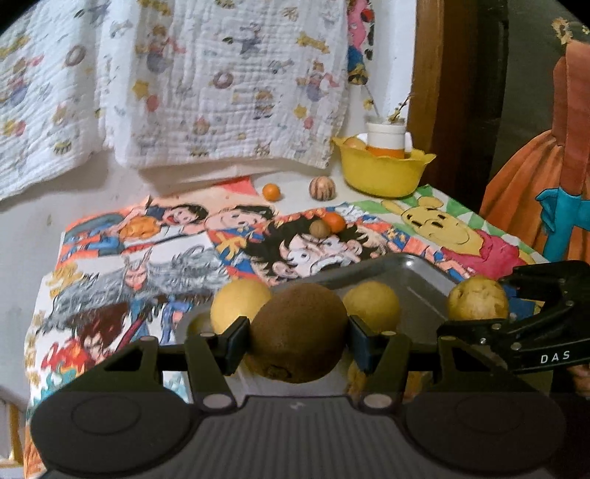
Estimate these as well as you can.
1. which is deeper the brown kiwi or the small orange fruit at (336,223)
small orange fruit
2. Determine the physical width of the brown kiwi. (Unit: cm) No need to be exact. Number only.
5
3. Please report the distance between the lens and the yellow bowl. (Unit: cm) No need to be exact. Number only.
49
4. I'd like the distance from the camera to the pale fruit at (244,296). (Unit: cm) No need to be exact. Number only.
21
